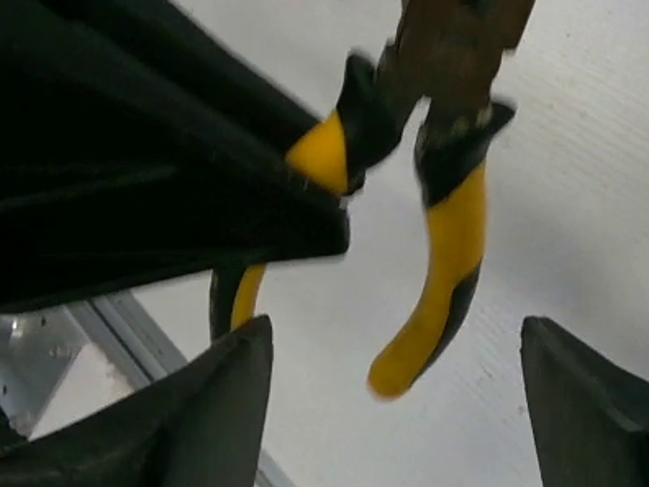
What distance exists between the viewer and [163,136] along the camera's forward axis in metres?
0.124

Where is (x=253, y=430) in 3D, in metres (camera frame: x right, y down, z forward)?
(-0.014, 0.037, 0.131)

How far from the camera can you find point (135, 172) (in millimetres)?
128

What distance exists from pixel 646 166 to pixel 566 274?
5.8 centimetres

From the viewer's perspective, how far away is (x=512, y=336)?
0.286 meters

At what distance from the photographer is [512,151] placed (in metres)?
0.295

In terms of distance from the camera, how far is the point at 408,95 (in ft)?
0.395

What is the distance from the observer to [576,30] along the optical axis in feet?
0.930

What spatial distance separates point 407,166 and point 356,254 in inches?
2.09

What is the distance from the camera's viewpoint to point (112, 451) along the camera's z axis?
0.254ft

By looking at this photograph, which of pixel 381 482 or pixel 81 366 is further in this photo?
pixel 81 366

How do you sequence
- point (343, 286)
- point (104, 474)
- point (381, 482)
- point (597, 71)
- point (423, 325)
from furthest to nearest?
point (343, 286)
point (381, 482)
point (597, 71)
point (423, 325)
point (104, 474)

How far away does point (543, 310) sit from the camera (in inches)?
10.99

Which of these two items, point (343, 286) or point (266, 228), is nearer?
point (266, 228)

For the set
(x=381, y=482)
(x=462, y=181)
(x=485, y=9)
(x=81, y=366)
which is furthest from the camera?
(x=81, y=366)

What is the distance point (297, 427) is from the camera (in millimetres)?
348

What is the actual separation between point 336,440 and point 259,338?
0.214m

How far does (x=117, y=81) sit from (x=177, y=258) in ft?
0.125

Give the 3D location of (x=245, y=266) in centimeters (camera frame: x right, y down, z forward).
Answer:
(-1.7, 0.5, 14.2)

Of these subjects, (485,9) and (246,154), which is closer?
(485,9)

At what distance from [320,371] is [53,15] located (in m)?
0.252

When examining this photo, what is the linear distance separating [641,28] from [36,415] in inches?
16.92

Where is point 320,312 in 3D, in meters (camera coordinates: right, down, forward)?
(-0.002, 0.037, 0.347)
